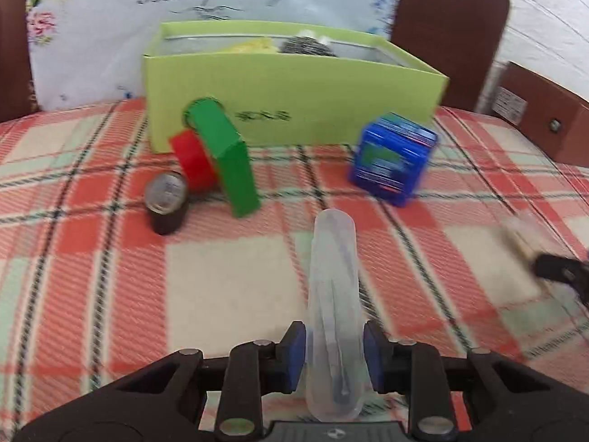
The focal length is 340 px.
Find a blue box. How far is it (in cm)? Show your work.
Pixel: (392, 162)
Opposite edges: (357, 143), (423, 172)
Apparent size = sqrt((423 - 357)^2 + (172 - 143)^2) = 72 px
Physical size: about 5.5 cm
Distance = focal length * physical size / apparent size = 340 * 5.5 / 72 = 26.0 cm
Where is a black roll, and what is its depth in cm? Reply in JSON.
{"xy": [166, 203], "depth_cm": 19.2}
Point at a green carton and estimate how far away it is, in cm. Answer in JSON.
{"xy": [232, 167], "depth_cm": 19.0}
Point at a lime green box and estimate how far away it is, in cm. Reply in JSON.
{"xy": [295, 94], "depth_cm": 25.9}
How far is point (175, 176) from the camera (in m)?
0.207
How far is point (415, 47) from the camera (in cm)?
42.0
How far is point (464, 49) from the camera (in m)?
0.439
